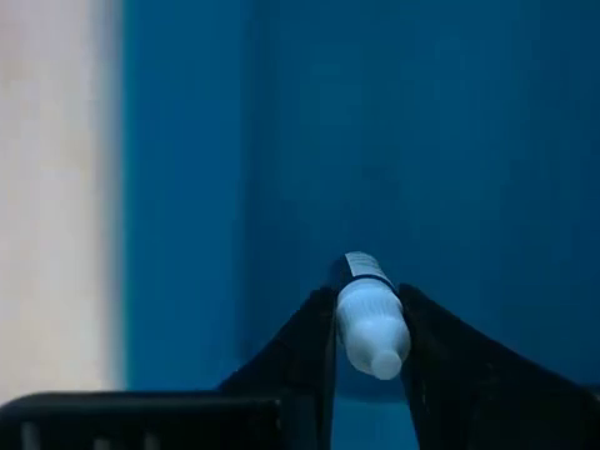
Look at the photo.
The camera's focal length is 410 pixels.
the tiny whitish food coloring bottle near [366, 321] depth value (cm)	8.2
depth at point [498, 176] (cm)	14.4
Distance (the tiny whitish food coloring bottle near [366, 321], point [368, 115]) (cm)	9.1
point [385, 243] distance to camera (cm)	15.4
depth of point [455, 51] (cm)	14.0
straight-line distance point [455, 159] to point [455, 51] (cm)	3.8
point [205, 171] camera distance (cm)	16.3
